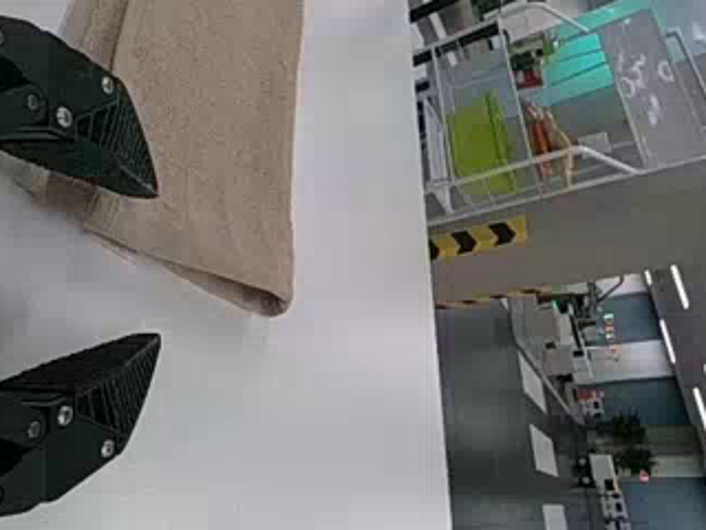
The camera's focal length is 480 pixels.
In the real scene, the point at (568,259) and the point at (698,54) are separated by 1.1 m, point to point.
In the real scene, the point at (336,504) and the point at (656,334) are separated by 14.0 m, point to point.
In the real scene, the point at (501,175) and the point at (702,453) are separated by 12.9 m, point to point.
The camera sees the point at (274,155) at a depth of 0.4 m.
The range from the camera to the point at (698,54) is 2.3 m.
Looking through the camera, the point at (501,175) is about 1.8 m away.
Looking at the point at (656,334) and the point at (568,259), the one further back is the point at (656,334).
